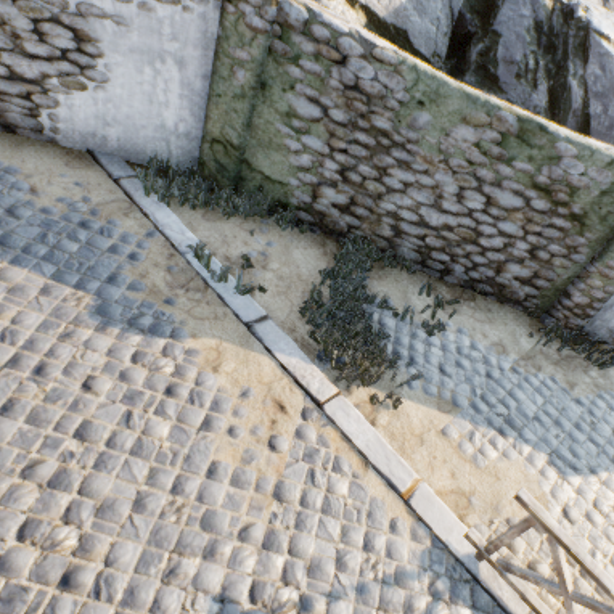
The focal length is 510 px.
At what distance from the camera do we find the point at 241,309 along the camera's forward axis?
6916 millimetres

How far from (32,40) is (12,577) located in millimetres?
6344

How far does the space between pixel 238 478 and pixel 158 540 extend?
3.05ft

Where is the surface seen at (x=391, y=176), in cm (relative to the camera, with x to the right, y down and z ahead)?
(130, -196, 768)

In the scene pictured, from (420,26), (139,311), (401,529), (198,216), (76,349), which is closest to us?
(401,529)

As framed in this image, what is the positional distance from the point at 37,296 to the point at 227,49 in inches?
154

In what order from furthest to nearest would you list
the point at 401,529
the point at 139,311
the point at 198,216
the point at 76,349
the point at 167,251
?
the point at 198,216 > the point at 167,251 > the point at 139,311 > the point at 76,349 > the point at 401,529

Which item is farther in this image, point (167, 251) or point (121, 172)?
point (121, 172)

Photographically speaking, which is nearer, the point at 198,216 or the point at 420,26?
the point at 198,216

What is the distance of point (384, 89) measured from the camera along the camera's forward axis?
6910mm

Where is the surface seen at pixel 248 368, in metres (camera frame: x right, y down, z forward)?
(-0.67, 0.76, 6.36)

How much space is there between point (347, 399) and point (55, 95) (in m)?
5.81

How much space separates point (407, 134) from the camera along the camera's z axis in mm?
7216

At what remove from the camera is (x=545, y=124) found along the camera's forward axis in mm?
6761

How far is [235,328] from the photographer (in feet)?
22.1

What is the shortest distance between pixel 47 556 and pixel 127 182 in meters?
5.25

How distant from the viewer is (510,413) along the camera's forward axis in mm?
6968

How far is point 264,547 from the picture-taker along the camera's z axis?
497 centimetres

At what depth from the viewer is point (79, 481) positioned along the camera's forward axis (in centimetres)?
501

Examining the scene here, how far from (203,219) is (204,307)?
1.79 m

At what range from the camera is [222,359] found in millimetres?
6364

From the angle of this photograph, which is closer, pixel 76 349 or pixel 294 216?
pixel 76 349

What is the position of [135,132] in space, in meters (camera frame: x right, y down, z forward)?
(-2.47, -2.57, 8.14)
